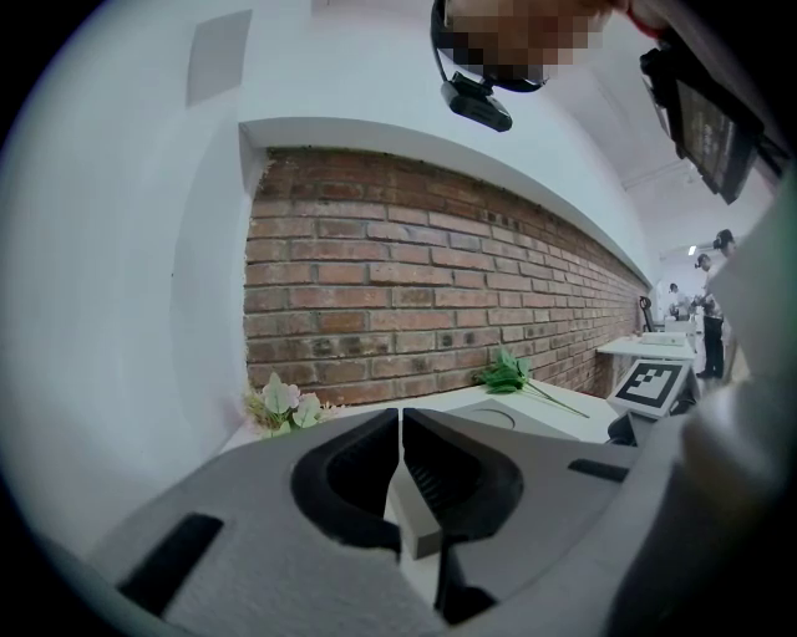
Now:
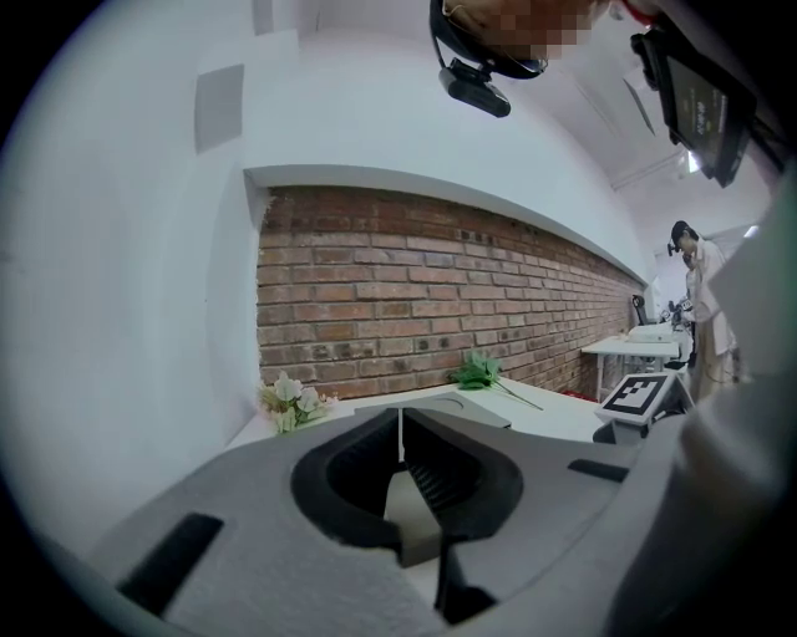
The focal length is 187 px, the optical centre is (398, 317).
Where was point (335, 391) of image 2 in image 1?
[341, 396]
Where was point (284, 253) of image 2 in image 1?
[281, 223]
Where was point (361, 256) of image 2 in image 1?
[376, 231]
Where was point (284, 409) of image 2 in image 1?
[276, 424]
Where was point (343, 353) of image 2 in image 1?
[351, 349]
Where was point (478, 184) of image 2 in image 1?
[510, 161]
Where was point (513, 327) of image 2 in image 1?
[538, 323]
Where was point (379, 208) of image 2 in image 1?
[397, 177]
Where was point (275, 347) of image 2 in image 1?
[266, 340]
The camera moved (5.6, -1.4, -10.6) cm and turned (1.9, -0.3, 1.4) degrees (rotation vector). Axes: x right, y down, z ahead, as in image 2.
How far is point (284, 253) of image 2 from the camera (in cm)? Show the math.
Same point in image 1: (281, 223)
Lens distortion: too large to triangulate
Depth ≈ 50.7 cm
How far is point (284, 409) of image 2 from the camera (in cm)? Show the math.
Same point in image 1: (276, 424)
Lens distortion: too large to triangulate
Depth ≈ 35.7 cm
